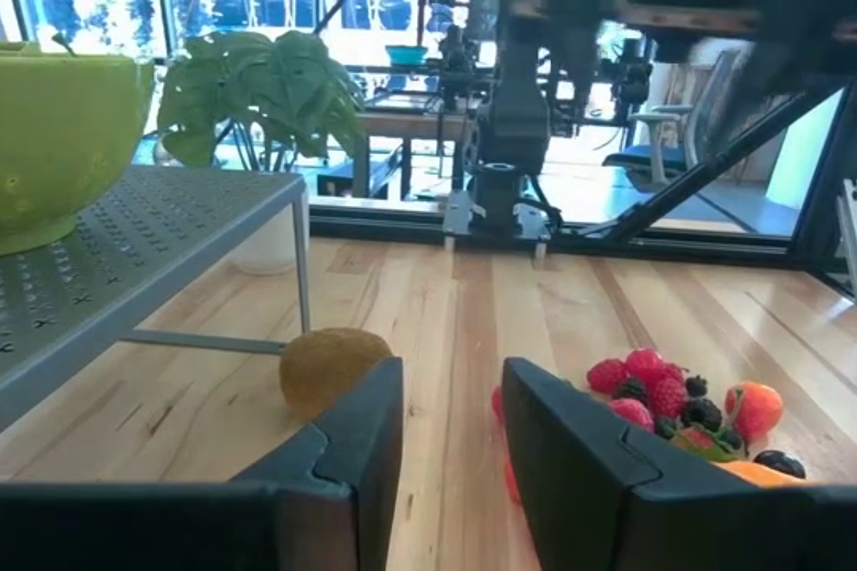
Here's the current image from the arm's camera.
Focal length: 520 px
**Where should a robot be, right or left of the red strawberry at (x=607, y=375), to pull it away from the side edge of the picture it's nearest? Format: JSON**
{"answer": "left"}

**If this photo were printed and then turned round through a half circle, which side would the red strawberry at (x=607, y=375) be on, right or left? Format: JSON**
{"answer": "left"}

